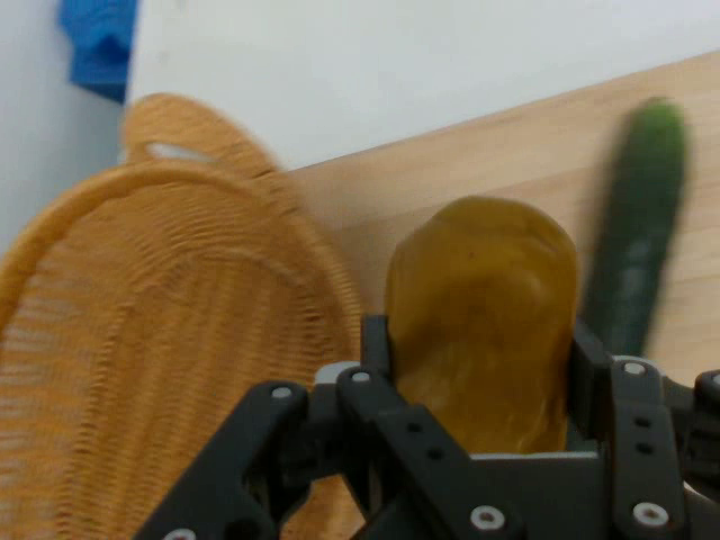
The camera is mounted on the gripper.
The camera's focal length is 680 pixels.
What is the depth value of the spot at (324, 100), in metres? 0.440 m.
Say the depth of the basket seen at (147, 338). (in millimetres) 454 mm.
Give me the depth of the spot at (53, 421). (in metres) 0.459 m.
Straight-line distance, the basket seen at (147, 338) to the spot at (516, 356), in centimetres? 34.0 cm.
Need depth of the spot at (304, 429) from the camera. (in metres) 0.138 m.
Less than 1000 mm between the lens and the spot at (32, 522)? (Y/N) Y.
